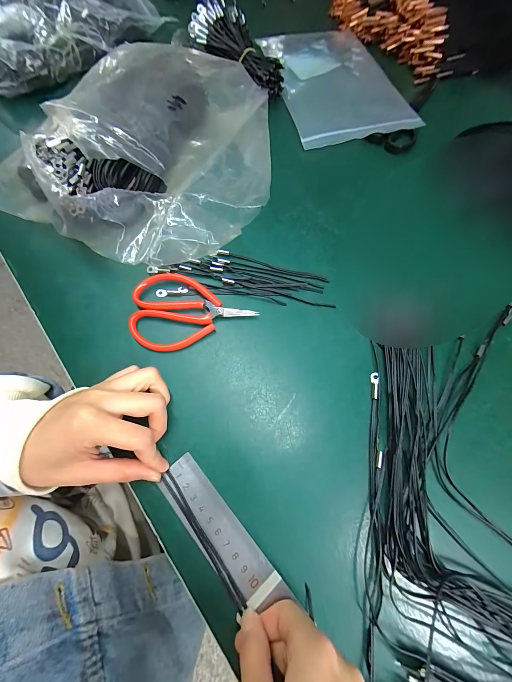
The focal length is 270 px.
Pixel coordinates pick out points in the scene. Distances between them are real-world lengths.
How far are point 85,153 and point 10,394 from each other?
20.2 cm

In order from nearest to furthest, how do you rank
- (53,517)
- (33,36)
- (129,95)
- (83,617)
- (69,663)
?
(69,663)
(83,617)
(53,517)
(129,95)
(33,36)

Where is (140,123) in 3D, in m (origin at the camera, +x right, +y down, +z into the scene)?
(-0.103, -0.194, 0.244)

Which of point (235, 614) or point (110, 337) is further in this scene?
point (110, 337)

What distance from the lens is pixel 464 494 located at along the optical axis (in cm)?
21.2

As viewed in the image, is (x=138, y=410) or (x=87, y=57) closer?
(x=138, y=410)

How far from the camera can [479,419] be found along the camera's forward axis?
0.233m

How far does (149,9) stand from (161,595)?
0.753 meters

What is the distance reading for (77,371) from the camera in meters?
0.248

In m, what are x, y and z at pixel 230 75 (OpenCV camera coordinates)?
(-0.030, -0.312, 0.322)

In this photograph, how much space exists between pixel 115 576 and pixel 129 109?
412 mm

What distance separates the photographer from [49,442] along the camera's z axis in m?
0.172

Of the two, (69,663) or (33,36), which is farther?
(33,36)

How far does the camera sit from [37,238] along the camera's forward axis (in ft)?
1.012

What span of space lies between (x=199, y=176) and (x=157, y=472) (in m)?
0.279

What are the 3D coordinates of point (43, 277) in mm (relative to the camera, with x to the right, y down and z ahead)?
(-216, -64, 279)

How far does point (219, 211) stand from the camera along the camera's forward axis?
250 mm

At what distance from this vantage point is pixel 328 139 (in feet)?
1.080

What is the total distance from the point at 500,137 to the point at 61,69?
0.564 metres

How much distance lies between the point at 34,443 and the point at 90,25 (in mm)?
533

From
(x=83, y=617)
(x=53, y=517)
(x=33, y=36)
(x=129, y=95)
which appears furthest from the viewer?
(x=33, y=36)

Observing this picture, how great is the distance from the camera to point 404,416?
0.759ft

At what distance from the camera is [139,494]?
0.213 m
